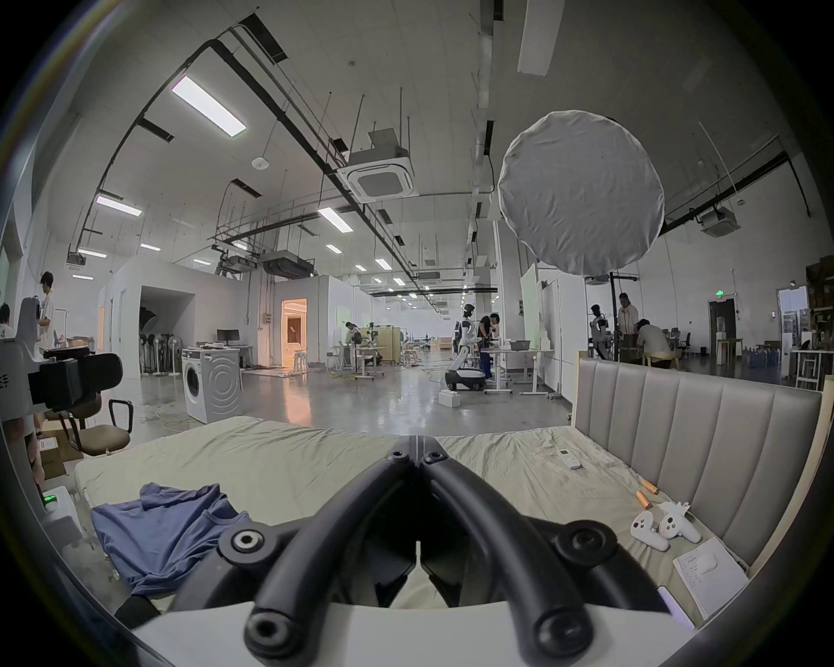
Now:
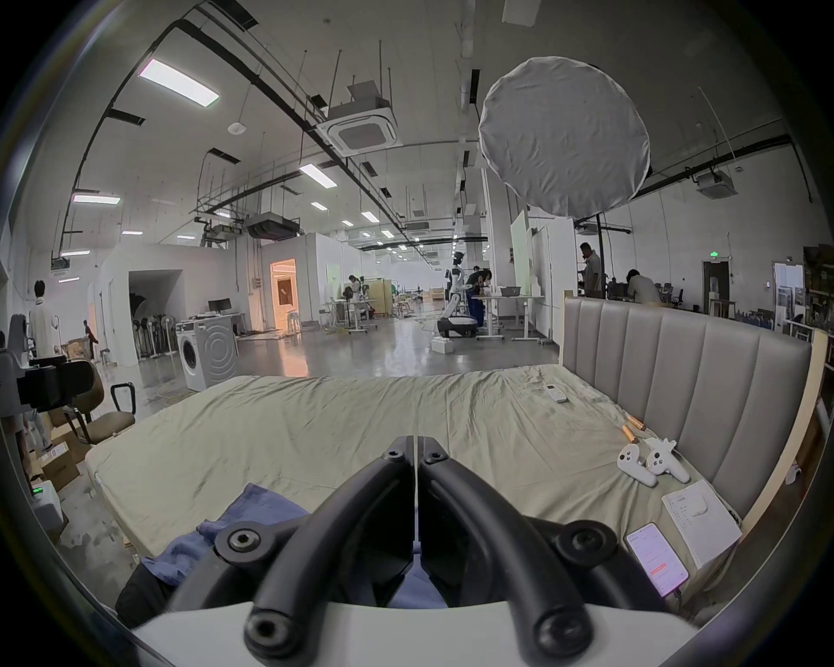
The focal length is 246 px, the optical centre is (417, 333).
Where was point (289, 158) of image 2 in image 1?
[308, 199]
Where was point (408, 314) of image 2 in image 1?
[415, 363]
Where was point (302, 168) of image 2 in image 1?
[321, 210]
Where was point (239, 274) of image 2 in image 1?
[250, 307]
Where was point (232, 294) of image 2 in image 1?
[241, 326]
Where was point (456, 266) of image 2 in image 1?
[466, 318]
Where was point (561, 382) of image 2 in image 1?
[575, 446]
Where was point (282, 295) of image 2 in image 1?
[291, 333]
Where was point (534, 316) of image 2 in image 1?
[543, 370]
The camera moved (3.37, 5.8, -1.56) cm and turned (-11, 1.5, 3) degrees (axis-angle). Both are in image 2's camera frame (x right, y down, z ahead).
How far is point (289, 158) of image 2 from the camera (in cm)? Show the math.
Match in image 1: (308, 199)
Lens distortion: too large to triangulate
Depth: about 506.8 cm
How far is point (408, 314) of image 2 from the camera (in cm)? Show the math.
Match in image 1: (415, 363)
Lens distortion: small
Corrected for the turn = (415, 363) rotated by (11, -1.5, -3) degrees = (409, 316)
Disparity in y = 316 - 314 = 2 px, too small to triangulate
Depth: about 745.8 cm
